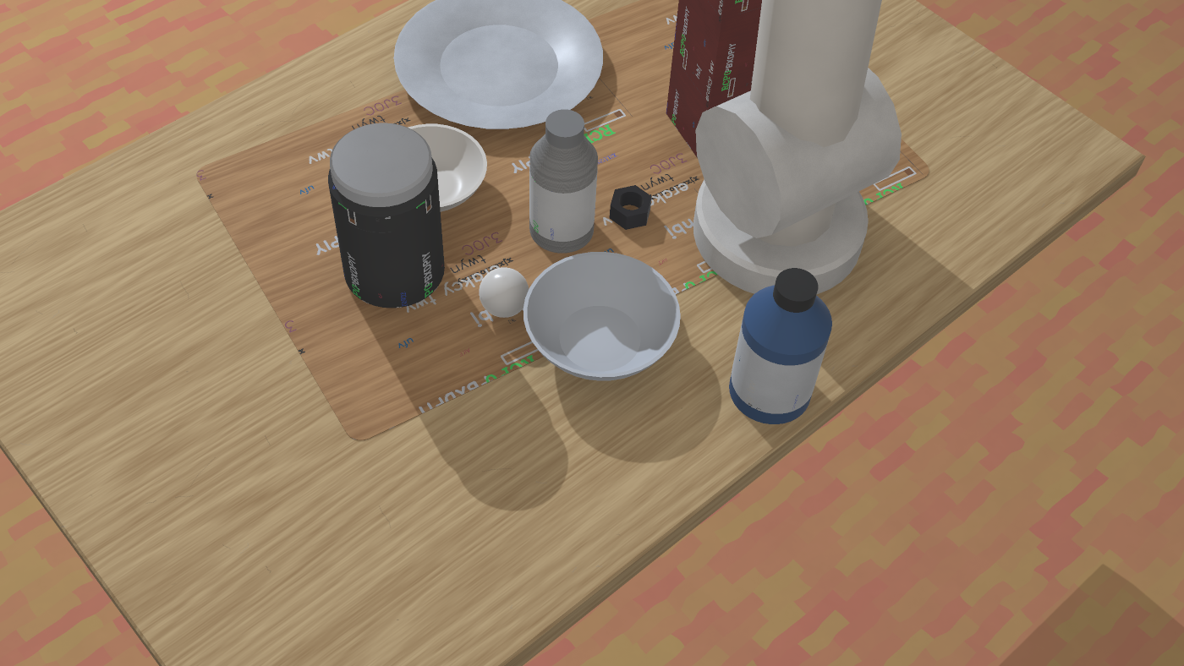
Estimate how far from the lens the jar at [387, 215] is. Tell me briefly. 100.7 cm or so.
Between the jar at [387, 215] and the plate at [498, 60], how far is it? Tell me briefly. Around 31.9 cm.
How far into the scene is the plate at [498, 60], counting from the camera? Tell me briefly. 127.2 cm from the camera.
Estimate the camera's range to point [698, 177]. Tell me briefly. Roughly 119.9 cm.
Length of the straight line joining the bottle at [562, 184] and point [698, 177]? Tell me briefly. Roughly 17.1 cm.
